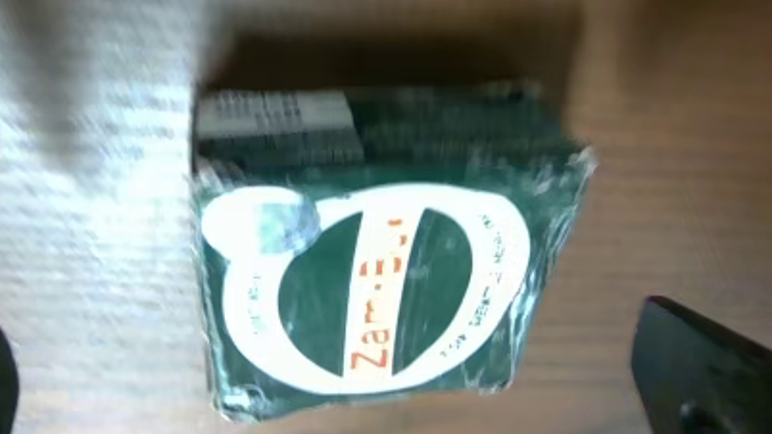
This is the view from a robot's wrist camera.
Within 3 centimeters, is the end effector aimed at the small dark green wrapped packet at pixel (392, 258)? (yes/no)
yes
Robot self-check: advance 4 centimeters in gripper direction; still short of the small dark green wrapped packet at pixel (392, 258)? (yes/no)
no
